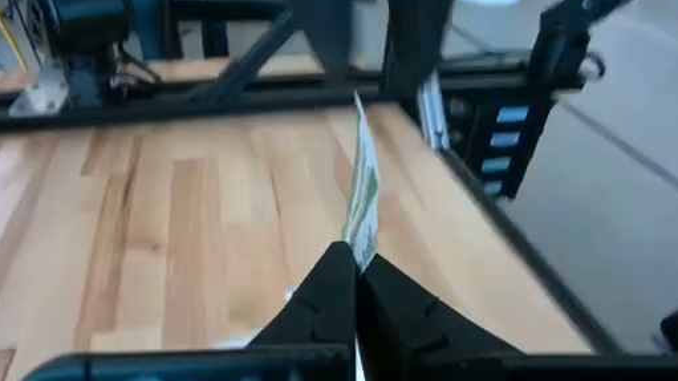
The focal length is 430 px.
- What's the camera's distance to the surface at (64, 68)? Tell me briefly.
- 436 millimetres, roughly.
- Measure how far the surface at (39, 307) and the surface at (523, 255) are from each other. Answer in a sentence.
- That's roughly 360 millimetres.
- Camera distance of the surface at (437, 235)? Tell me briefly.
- Depth: 364 millimetres.
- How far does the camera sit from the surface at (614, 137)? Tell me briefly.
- Close to 2183 millimetres.
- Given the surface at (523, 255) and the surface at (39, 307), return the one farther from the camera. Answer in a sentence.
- My answer is the surface at (523, 255).
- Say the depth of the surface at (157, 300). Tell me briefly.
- Maybe 293 millimetres.
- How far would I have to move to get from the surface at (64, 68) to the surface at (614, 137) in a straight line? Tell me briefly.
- Best guess: 2412 millimetres.
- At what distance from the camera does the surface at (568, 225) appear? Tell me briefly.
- 1640 millimetres.
